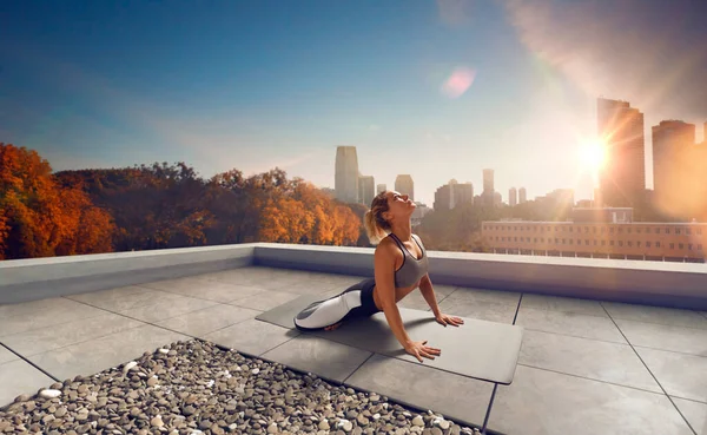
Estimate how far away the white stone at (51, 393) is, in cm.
216.1
